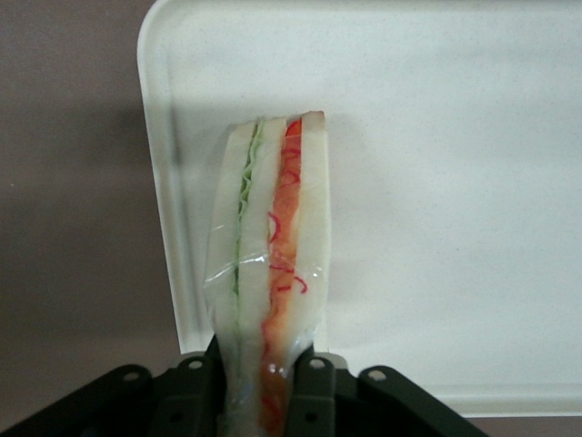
Prompt: Estimate how far from the lens the tray at pixel [455, 182] is.
A: 20.3 centimetres
B: 179.0 centimetres
C: 42.0 centimetres
D: 86.6 centimetres
Response: A

Prompt: Verify: the wrapped sandwich at pixel [274, 254] has smaller depth from the camera than the surface at [545, 264].
A: Yes
B: No
Response: A

Prompt: Tell me the distance between the camera and the surface at [158, 146].
A: 41.0 centimetres
B: 19.1 centimetres
Response: B

Prompt: Does the gap between the lens and the surface at [25, 212] exceed 10 centimetres?
A: Yes
B: No
Response: A

